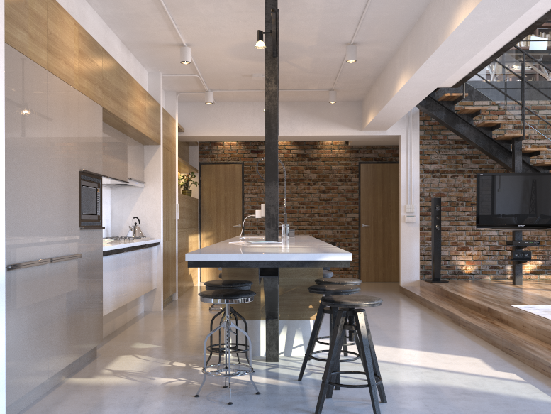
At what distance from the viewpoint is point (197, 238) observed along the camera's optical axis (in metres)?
10.9

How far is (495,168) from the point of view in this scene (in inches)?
371

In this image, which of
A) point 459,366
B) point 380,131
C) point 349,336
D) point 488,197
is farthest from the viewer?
point 380,131

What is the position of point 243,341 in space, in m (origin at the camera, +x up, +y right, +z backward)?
(-1.06, -0.25, -4.96)

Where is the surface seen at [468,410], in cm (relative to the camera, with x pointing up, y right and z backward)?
(-114, 109, -354)

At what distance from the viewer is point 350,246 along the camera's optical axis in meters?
11.2

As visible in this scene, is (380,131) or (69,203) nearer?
(69,203)

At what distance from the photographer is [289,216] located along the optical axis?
11.2m

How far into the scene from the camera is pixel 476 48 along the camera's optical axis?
16.4 ft

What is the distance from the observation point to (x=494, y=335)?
5.35 metres

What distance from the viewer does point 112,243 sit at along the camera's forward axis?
18.8ft

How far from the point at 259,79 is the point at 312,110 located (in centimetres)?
165

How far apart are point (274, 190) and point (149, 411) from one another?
194 cm

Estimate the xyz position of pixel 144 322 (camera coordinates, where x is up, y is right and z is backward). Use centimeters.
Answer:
(-123, -139, -663)

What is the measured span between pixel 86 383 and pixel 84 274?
2.67 ft

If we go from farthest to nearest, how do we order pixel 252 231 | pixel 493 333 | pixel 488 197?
pixel 252 231
pixel 488 197
pixel 493 333

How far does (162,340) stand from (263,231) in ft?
18.6

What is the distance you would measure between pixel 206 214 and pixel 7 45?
7.98m

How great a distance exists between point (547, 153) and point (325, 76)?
3.86 meters

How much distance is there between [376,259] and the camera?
11.2 metres

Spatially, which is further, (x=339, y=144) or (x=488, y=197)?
(x=339, y=144)

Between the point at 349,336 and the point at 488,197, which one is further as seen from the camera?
the point at 488,197

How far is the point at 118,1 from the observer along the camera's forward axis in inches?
203
